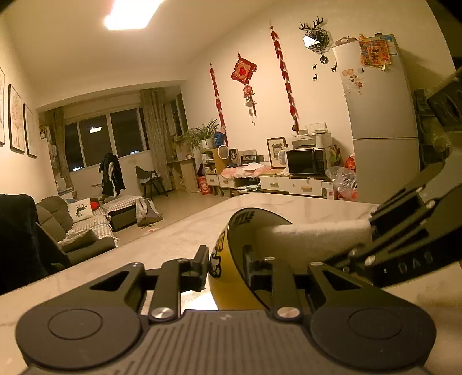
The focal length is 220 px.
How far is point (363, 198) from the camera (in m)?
1.500
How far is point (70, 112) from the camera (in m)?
3.214
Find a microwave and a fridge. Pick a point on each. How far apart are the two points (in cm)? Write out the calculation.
Microwave: pixel (308, 160), depth: about 200.4 cm
Fridge: pixel (377, 95), depth: about 111.2 cm
Gap across the image: about 44.1 cm
Depth gap = 200.4 - 111.2 = 89.2 cm
Total distance = sqrt(gap across the image^2 + depth gap^2) = sqrt(44.1^2 + 89.2^2) = 99.5 cm
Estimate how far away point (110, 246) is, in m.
1.055
